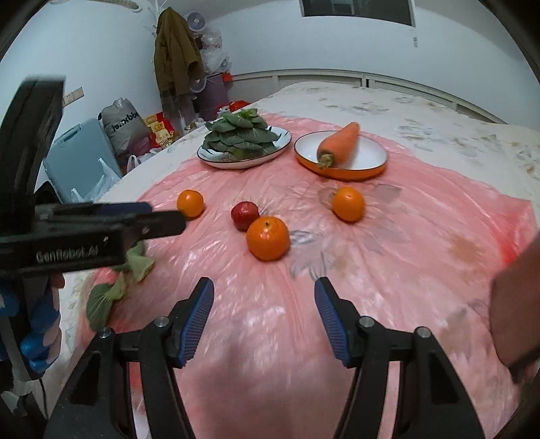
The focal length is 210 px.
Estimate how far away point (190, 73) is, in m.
1.247
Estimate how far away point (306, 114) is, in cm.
53.2
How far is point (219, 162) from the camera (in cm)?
33.4
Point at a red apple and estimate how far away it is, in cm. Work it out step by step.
Pixel: (244, 212)
Edges: (234, 224), (254, 203)
Span in the image = √((254 - 234)² + (224 - 203)²) = 29 px
True span ≈ 3.3 cm
Depth = focal length · true span / span in the image = 210 · 3.3 / 29 = 23.9 cm
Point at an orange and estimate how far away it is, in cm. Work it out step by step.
Pixel: (267, 235)
Edges: (265, 216), (271, 260)
Span in the image = √((271 - 265)² + (260 - 216)²) = 44 px
True span ≈ 4.4 cm
Depth = focal length · true span / span in the image = 210 · 4.4 / 44 = 21.0 cm
